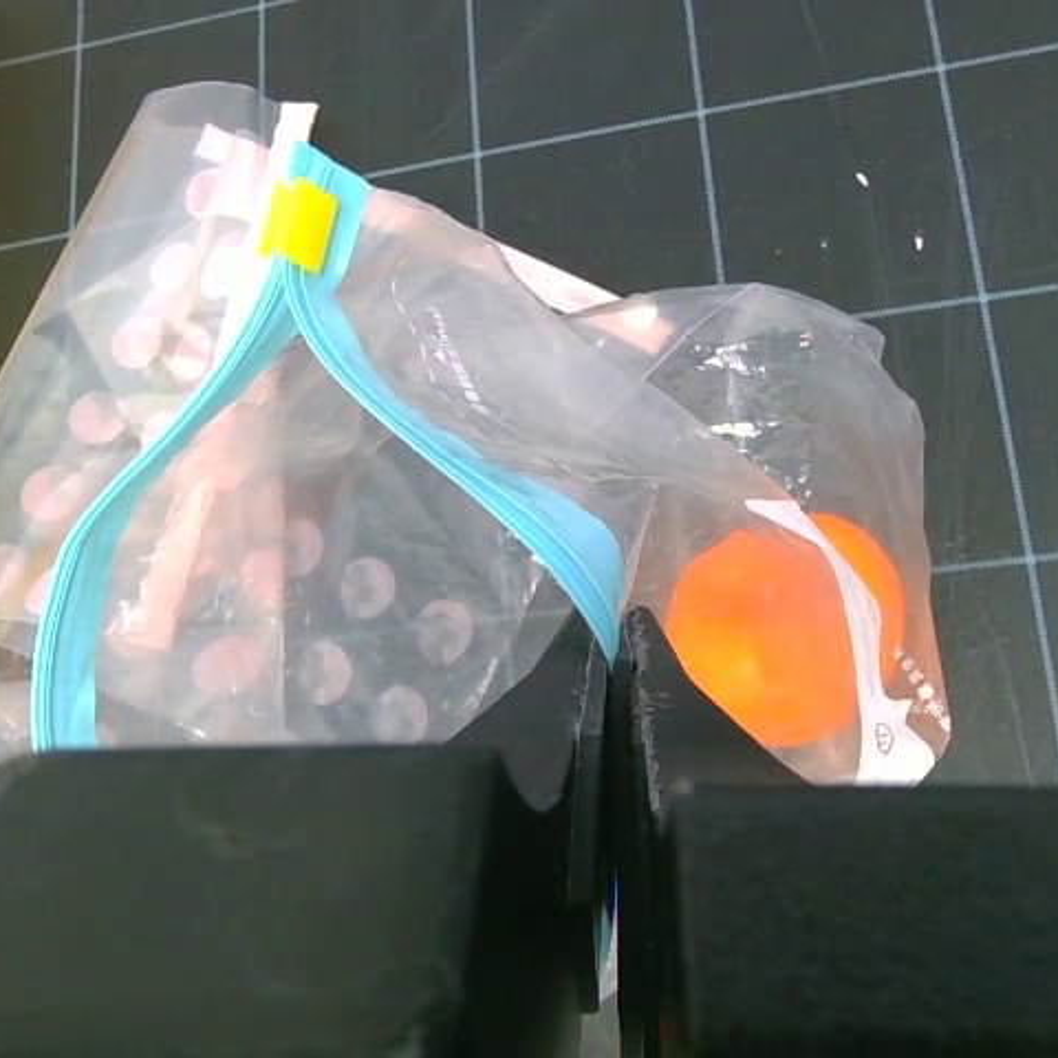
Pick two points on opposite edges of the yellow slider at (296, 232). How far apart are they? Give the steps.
True size ≈ 1.4 cm
Edge pixels: (289, 261), (309, 182)
Size in the image = sqrt((309 - 289)^2 + (261 - 182)^2) = 81 px
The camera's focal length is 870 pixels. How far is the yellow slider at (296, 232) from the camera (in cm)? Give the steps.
Distance from the camera = focal length * true size / size in the image = 870 * 1.4 / 81 = 15.0 cm
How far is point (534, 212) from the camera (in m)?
0.39
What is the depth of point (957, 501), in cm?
33.6
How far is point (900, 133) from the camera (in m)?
0.37
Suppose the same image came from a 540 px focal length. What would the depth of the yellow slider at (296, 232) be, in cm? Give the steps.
Distance from the camera = focal length * true size / size in the image = 540 * 1.4 / 81 = 9.3 cm
